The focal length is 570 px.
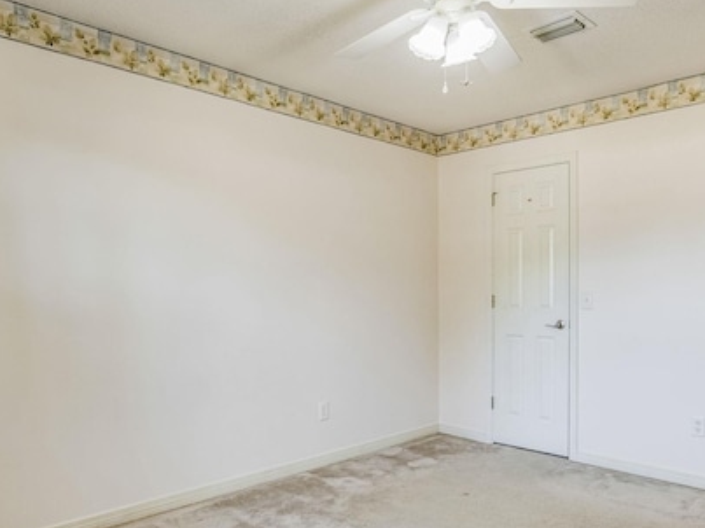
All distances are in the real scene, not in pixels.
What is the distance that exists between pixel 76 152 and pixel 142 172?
1.04 feet

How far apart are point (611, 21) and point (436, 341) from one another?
270 centimetres

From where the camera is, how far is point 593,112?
12.3ft

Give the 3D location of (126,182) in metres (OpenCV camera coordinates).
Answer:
(-1.12, -0.40, 2.97)

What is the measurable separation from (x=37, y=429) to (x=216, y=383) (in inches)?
35.3

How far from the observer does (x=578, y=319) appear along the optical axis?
3765 mm

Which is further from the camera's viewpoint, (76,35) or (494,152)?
(494,152)

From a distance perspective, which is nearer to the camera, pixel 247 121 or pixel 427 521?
pixel 427 521

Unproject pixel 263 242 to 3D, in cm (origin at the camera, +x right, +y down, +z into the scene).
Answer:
(-53, -13, 351)

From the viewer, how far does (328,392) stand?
3.81 m

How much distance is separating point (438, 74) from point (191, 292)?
187cm

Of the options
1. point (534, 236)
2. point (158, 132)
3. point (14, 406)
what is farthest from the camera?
point (534, 236)

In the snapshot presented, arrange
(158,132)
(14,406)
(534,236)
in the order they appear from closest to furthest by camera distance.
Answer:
(14,406)
(158,132)
(534,236)

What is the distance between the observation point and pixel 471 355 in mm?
4424

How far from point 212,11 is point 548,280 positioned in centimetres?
270

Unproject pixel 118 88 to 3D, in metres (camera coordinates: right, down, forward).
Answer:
(-1.15, -0.86, 2.98)

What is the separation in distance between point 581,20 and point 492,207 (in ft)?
6.12

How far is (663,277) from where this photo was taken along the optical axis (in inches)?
133

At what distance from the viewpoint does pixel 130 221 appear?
2.97 m

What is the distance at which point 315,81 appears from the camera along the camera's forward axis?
11.6 ft

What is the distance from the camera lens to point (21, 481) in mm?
2573

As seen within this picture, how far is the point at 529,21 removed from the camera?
265 cm

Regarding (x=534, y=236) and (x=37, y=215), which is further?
(x=534, y=236)
